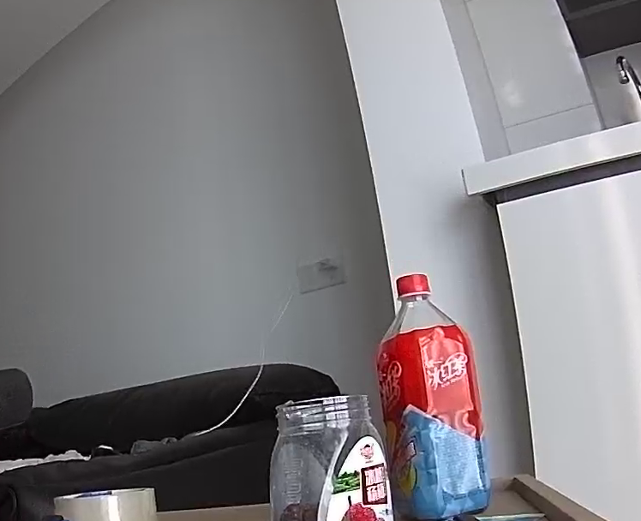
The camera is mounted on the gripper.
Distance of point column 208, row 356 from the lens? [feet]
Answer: Approximately 7.2 feet
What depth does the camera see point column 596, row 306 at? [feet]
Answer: Approximately 3.3 feet
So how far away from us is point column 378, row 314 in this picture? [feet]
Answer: Approximately 6.1 feet
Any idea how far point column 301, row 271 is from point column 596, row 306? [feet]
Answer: Approximately 3.8 feet
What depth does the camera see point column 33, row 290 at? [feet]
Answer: Approximately 9.4 feet
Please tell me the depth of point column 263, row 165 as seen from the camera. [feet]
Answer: Approximately 7.1 feet
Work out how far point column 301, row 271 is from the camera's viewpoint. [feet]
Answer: Approximately 6.7 feet
